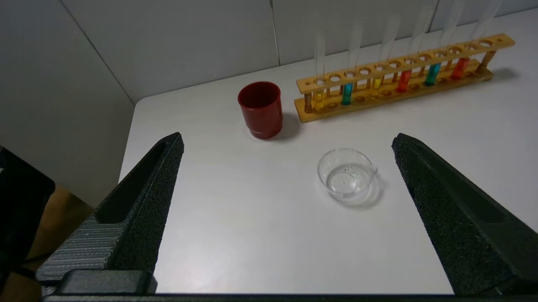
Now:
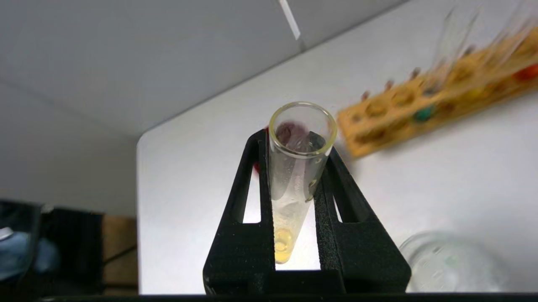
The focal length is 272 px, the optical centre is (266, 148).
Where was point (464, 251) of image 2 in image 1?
[364, 169]
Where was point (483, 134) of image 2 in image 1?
[383, 112]
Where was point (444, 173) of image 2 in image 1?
[358, 129]
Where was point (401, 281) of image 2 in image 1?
on the gripper
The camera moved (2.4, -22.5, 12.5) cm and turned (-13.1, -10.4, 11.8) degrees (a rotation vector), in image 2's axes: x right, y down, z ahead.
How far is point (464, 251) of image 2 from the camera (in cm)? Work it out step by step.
In image 1: (364, 169)
Lens distortion: small
Corrected for the turn = (364, 169) rotated by (13.1, 10.4, -11.8) degrees = (422, 77)
Disparity in y = 77 - 251 = -174 px
Pixels from centre = 77 - 148 = -71 px
Depth = (focal length · move down - pixels from centre · move ahead) / disparity = (272 · (-22.5) - (-71) · 12.5) / (-174) = (-6120 - (-887.5)) / (-174) = -5232.5 / (-174) = 30.1 cm
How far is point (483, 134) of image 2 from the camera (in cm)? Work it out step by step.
In image 1: (383, 112)
Lens distortion: small
Corrected for the turn = (383, 112) rotated by (13.1, 10.4, -11.8) degrees = (440, 4)
Disparity in y = 4 - 134 = -130 px
Pixels from centre = 4 - 148 = -144 px
Depth = (focal length · move down - pixels from centre · move ahead) / disparity = (272 · (-22.5) - (-144) · 12.5) / (-130) = (-6120 - (-1800)) / (-130) = -4320 / (-130) = 33.2 cm
